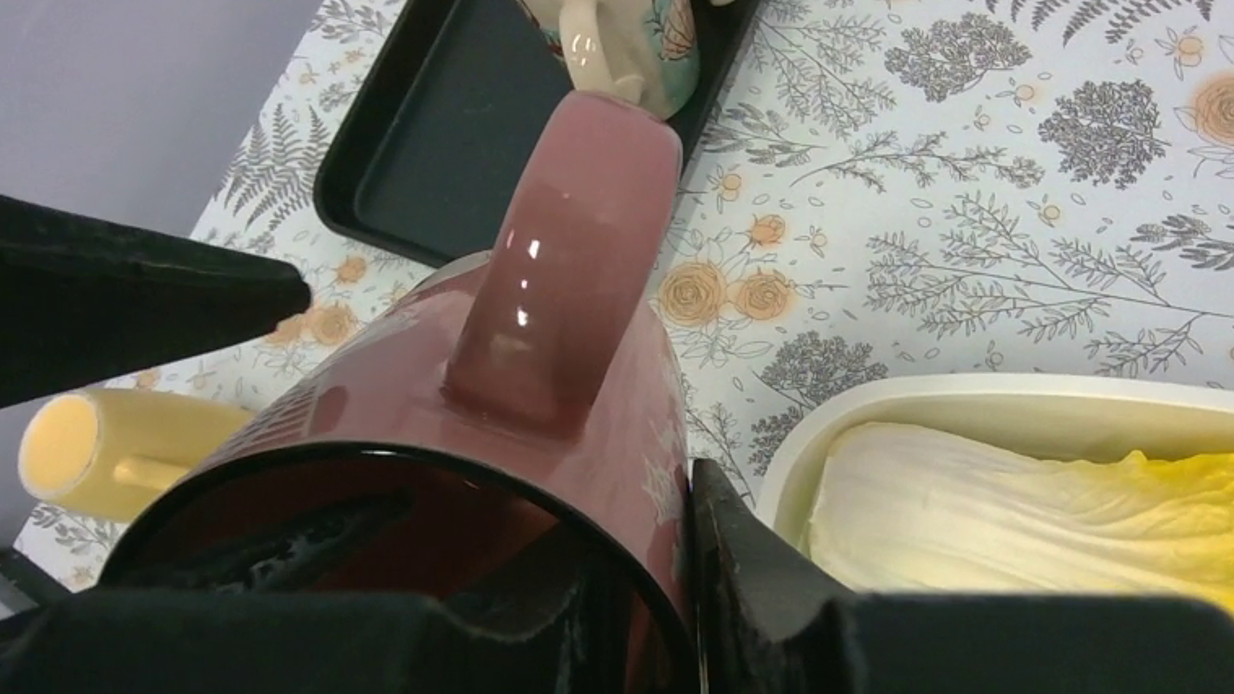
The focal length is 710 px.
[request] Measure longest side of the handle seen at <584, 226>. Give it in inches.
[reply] 1.7
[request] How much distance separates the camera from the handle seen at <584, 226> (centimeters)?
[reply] 8.2
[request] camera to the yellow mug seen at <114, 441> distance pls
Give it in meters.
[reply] 0.355
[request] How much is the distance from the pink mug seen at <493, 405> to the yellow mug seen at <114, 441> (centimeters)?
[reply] 37.2
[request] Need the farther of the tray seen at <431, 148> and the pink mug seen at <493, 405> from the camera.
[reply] tray
